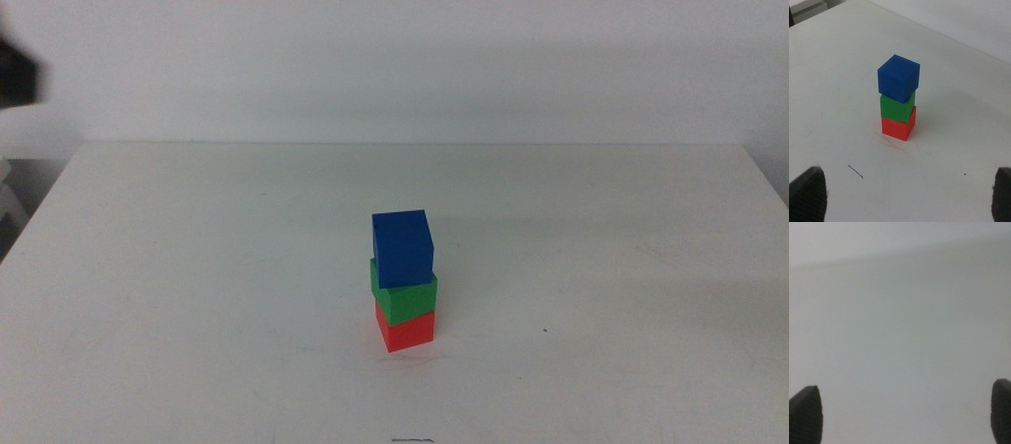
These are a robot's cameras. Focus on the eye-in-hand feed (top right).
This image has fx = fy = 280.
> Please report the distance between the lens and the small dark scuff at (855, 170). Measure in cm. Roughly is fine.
48 centimetres, roughly.
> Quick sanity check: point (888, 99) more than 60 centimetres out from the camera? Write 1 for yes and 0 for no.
0
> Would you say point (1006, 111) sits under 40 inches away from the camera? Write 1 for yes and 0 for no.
1
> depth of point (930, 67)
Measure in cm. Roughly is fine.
Depth: 66 centimetres.
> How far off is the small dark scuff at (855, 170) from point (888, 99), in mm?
It comes to 137 millimetres.
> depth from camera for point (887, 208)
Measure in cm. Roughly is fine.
Close to 44 centimetres.
